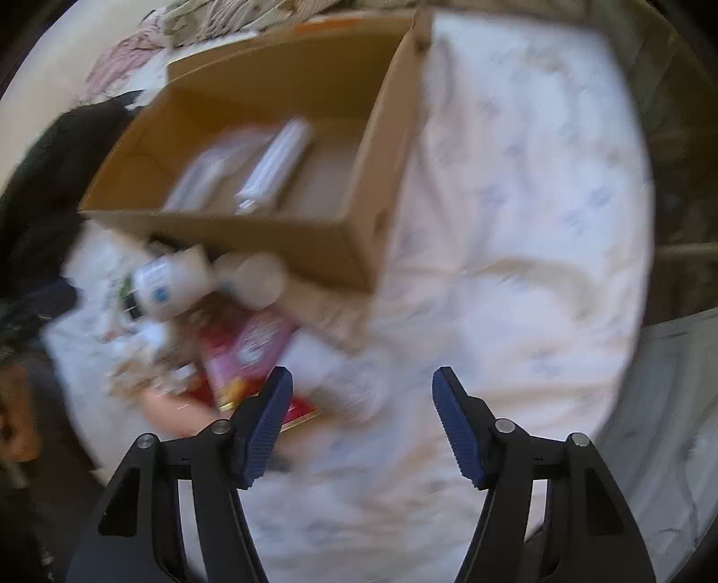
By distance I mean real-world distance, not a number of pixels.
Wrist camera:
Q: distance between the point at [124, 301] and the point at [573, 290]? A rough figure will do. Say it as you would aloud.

two hundred ninety-one millimetres

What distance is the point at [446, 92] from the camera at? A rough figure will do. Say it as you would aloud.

one hundred seventy-eight millimetres

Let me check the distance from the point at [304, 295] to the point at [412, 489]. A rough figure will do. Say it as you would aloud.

one hundred thirty-nine millimetres

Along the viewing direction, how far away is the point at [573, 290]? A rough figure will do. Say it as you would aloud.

one hundred forty-three millimetres

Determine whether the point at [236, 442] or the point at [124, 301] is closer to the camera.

the point at [236, 442]

